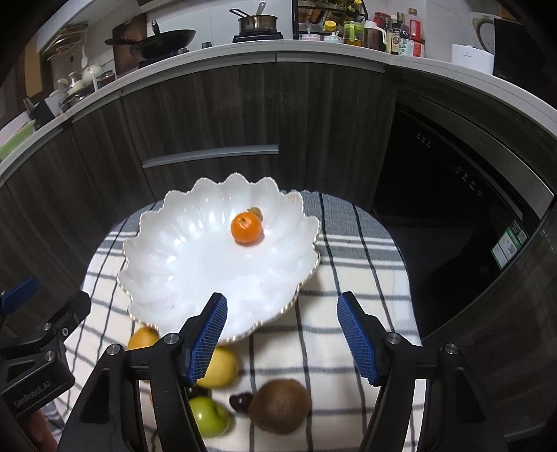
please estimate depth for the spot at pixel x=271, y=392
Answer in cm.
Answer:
Estimated at 16.1cm.
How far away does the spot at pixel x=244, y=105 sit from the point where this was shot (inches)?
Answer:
Around 23.7in.
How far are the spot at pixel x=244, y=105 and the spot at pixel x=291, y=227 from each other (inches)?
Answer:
roughly 20.9in
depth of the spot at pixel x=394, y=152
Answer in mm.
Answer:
613mm from the camera.
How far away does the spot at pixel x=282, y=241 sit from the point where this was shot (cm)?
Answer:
Its depth is about 32.1cm.
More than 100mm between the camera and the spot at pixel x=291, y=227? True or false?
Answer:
True
